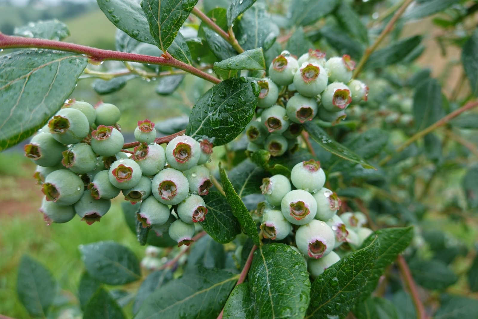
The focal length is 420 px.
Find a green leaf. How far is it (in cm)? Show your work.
Position in the image: (239, 208)
Endpoints: (220, 163), (258, 244)
Span in the image = √((258 − 220)² + (244 − 163)²) = 89 px
Physical span ≈ 2.8 cm
Distance from the camera = focal length × physical span ÷ span in the image = 420 × 2.8 ÷ 89 = 13.2 cm
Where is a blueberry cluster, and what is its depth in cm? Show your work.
Position in the image: (110, 170)
Endpoints: (26, 146), (206, 193)
Span in the image = √((206 − 26)² + (193 − 146)²) = 186 px
Physical span ≈ 5.5 cm
Distance from the camera = focal length × physical span ÷ span in the image = 420 × 5.5 ÷ 186 = 12.4 cm
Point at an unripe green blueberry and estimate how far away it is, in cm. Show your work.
Position in the image: (315, 239)
Endpoints: (295, 235), (334, 243)
Span in the image = √((334 − 295)² + (243 − 235)²) = 40 px
Physical span ≈ 1.2 cm
Distance from the camera = focal length × physical span ÷ span in the image = 420 × 1.2 ÷ 40 = 12.6 cm
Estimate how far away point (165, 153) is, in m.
0.13
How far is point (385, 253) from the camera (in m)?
0.15
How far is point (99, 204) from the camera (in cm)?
12.6
